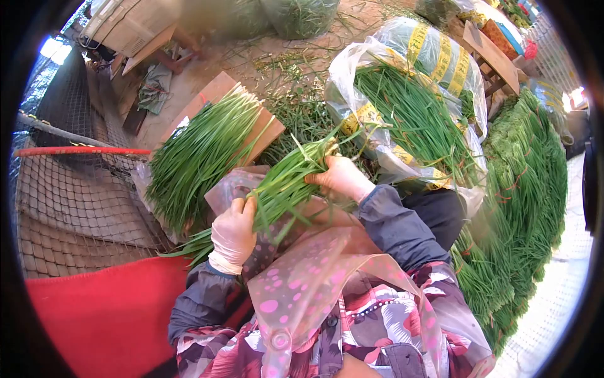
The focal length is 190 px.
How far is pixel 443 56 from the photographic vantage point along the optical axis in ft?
1.691

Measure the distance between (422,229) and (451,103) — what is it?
0.516 metres

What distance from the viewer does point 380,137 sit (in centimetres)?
45.7

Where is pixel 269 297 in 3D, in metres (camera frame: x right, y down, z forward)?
(-0.046, 0.145, 0.224)

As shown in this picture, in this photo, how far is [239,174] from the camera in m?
0.434

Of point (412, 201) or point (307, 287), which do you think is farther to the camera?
point (412, 201)

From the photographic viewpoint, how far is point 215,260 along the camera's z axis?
279 millimetres

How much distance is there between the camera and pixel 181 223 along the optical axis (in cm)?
53.5

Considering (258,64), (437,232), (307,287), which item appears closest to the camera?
(307,287)

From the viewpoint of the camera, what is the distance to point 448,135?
43.9cm

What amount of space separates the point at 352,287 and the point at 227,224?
209 mm

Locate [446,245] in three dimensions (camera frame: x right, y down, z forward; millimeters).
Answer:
(339, 137, 354)

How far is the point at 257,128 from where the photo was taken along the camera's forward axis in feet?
1.754

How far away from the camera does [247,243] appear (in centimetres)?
30.3

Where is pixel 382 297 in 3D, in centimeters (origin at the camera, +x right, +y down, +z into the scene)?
(8.8, 12.3, 18.0)

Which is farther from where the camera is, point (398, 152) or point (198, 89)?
point (198, 89)

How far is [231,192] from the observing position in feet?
1.317

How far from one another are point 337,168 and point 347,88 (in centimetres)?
25.8

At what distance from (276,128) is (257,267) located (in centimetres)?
36.9

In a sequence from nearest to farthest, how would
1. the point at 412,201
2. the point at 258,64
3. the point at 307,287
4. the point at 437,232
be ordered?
1. the point at 307,287
2. the point at 437,232
3. the point at 412,201
4. the point at 258,64

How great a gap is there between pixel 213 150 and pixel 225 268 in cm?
32.3

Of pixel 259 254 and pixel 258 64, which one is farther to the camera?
pixel 258 64

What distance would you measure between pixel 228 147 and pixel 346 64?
0.398 metres
